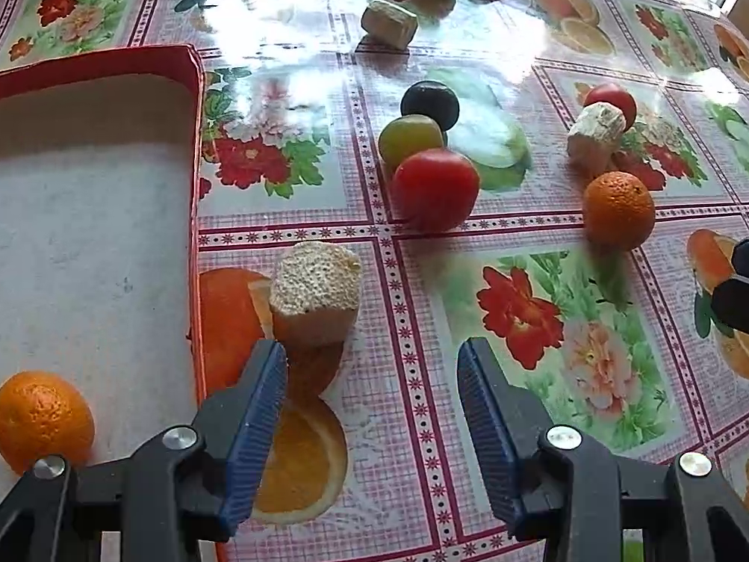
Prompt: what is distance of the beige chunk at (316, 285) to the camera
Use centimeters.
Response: 13 cm.

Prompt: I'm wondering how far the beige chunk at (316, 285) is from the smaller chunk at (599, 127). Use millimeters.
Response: 163 mm.

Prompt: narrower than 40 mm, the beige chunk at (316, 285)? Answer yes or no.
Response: Yes.

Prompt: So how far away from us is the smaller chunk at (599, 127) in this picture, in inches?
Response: 8 in.

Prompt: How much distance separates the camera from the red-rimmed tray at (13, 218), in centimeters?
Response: 15 cm.

